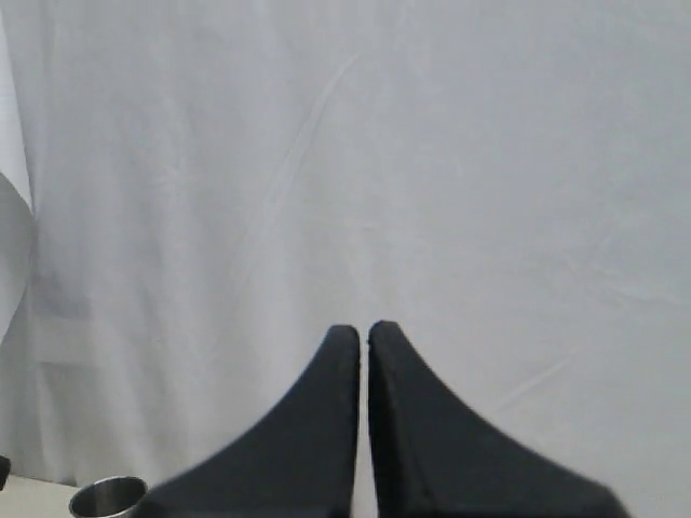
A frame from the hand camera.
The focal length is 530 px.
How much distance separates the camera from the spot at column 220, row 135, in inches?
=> about 30.2 in
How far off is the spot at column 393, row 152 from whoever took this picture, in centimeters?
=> about 71.3 cm
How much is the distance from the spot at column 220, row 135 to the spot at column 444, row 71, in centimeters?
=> about 32.4 cm
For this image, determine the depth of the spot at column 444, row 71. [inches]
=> about 27.0 in
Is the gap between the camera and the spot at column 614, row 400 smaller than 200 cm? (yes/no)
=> yes
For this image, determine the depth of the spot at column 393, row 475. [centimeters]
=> about 7.7 cm
